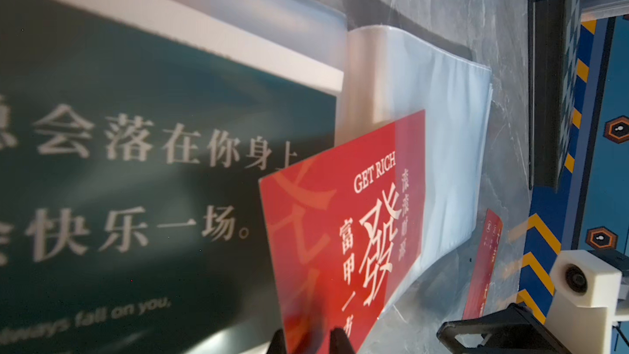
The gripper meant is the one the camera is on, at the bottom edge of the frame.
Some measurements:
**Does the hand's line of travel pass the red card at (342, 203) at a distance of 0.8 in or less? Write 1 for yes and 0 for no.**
0

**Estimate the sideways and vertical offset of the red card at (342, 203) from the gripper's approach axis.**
1.2 cm to the right, 2.8 cm up

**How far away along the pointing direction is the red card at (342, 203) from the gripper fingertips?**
3.6 cm

